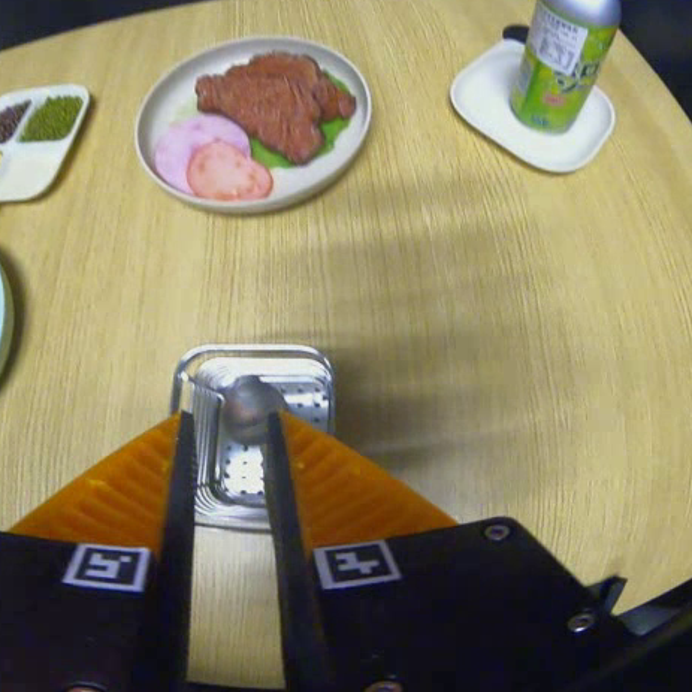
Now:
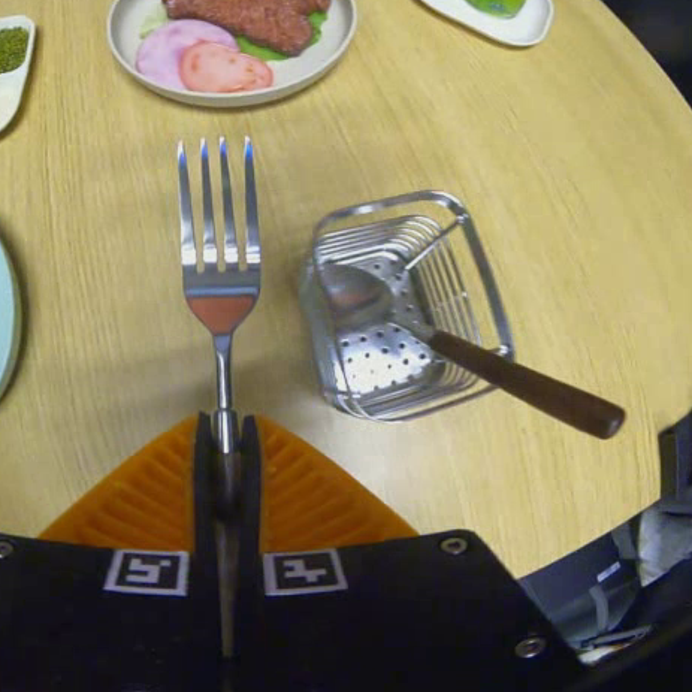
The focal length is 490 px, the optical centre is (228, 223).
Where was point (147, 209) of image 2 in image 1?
[129, 292]
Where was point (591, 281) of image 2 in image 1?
[537, 443]
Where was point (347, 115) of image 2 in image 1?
[333, 235]
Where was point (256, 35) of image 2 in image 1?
[267, 140]
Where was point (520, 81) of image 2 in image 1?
[542, 213]
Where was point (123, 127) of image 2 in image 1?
[133, 213]
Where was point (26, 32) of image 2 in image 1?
[81, 103]
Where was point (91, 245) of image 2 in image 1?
[77, 312]
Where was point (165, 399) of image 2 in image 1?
[97, 444]
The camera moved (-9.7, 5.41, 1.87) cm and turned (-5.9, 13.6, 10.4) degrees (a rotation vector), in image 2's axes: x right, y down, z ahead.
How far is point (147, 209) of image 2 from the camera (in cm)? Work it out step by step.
In image 1: (129, 292)
Lens distortion: too large to triangulate
Depth by eye ≈ 32.2 cm
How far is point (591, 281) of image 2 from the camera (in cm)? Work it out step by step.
In image 1: (537, 443)
Lens distortion: too large to triangulate
Depth by eye ≈ 27.3 cm
